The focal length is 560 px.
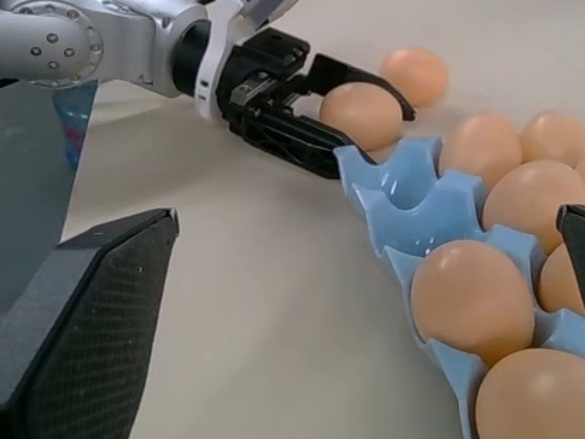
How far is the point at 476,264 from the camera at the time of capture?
19.9 cm

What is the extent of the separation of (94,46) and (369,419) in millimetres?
255

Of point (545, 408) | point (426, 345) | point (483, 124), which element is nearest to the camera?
point (545, 408)

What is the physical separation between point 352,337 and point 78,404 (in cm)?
17.1

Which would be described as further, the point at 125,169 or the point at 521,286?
the point at 125,169

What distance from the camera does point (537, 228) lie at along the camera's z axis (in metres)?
0.233

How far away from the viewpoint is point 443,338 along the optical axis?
0.196 meters

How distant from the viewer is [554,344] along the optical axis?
0.185 metres

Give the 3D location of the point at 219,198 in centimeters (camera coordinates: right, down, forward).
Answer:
(-3.9, -1.2, 30.8)

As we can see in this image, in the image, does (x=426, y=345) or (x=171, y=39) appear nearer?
(x=426, y=345)

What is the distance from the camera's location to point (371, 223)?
246mm

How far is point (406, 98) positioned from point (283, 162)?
101 millimetres

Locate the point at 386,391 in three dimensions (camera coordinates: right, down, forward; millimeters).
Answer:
(35, 63, 209)

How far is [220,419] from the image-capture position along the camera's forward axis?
0.201 meters

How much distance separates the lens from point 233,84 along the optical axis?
323 millimetres

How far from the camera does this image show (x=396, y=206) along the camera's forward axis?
0.257 metres

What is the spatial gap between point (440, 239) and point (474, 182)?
0.034 m

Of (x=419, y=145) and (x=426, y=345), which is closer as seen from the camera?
(x=426, y=345)

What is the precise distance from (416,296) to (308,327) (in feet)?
0.167

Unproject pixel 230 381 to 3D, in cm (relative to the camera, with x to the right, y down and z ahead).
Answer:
(-2.2, 5.9, 21.3)

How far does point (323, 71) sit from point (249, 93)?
70 mm

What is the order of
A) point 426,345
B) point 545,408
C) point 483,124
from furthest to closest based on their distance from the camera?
point 483,124
point 426,345
point 545,408

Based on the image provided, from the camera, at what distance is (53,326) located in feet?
0.212
